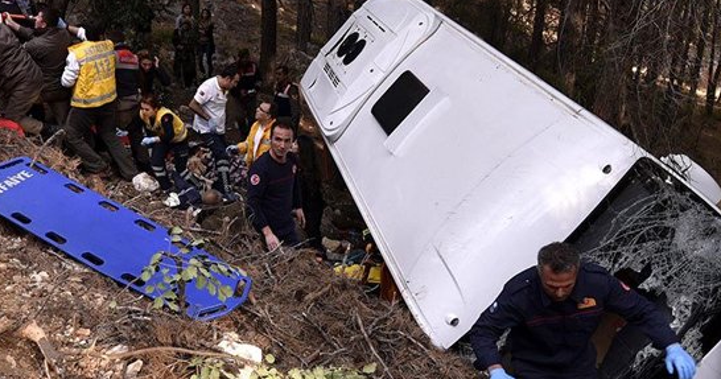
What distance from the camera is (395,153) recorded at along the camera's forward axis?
5.17 m

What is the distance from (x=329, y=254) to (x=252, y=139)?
1209 mm

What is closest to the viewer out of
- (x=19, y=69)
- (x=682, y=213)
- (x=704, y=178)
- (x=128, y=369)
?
(x=128, y=369)

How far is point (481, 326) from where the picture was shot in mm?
3484

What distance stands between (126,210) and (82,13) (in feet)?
29.3

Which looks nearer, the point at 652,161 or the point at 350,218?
the point at 652,161

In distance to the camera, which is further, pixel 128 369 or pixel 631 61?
pixel 631 61

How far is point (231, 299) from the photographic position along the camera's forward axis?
3904mm

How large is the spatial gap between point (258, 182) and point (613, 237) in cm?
242

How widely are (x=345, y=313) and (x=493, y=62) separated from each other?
87.6 inches

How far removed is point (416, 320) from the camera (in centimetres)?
396

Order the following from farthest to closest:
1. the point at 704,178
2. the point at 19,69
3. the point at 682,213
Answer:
the point at 19,69, the point at 704,178, the point at 682,213

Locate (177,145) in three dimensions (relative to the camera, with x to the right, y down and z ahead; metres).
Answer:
(-1.67, -0.40, 6.66)

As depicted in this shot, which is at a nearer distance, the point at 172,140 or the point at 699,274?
the point at 699,274

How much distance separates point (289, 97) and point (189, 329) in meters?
4.92

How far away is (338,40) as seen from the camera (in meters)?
7.74

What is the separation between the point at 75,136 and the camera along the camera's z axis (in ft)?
20.7

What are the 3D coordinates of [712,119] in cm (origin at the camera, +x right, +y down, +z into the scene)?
(1043, -207, 2105)

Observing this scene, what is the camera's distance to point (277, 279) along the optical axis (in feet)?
14.6

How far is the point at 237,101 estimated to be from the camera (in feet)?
29.3

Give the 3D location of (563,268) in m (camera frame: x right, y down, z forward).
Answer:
(0.92, 0.36, 3.23)

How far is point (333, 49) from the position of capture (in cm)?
763

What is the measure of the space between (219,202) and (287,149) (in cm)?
130
